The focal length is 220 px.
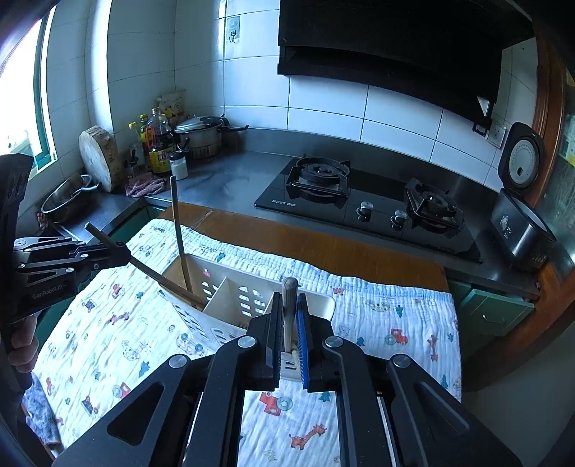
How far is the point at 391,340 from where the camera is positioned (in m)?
0.319

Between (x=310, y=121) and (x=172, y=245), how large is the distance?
75.4cm

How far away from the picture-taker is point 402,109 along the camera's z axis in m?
0.678

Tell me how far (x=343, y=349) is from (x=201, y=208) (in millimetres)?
601

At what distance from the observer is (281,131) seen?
89.4cm

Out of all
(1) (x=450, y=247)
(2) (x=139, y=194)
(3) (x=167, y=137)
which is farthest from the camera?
(3) (x=167, y=137)

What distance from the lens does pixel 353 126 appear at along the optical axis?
2.644 feet

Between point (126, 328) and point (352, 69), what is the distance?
1.008m

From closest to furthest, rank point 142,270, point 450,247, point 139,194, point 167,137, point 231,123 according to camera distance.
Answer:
1. point 142,270
2. point 450,247
3. point 139,194
4. point 167,137
5. point 231,123

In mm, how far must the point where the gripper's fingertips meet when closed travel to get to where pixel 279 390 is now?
210

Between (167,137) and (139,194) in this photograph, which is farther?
(167,137)

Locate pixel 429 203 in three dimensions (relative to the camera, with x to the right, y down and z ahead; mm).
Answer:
(476, -139, 619)

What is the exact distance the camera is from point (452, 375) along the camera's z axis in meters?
0.253

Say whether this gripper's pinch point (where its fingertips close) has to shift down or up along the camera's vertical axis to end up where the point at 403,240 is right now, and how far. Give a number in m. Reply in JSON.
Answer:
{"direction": "up", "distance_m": 0.049}

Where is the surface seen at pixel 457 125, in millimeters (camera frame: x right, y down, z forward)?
(713, -497, 615)

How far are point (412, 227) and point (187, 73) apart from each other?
1.243m

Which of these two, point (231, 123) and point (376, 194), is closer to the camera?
point (376, 194)

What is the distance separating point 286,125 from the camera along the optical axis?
0.893 metres

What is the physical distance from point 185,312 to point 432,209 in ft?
2.463

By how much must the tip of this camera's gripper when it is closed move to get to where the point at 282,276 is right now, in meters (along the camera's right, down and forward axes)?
(-0.009, 0.023, 0.288)

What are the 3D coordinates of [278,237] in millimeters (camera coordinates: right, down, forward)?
(-18, -17, 511)

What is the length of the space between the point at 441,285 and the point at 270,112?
3.064 ft

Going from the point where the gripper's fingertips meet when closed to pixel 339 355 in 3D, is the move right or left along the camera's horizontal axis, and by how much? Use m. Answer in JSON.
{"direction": "right", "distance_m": 0.017}

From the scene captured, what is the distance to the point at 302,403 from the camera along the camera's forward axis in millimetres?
244

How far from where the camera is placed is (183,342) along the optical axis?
0.302 meters

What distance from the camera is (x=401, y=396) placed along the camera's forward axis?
0.046 meters

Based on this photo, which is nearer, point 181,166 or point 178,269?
point 178,269
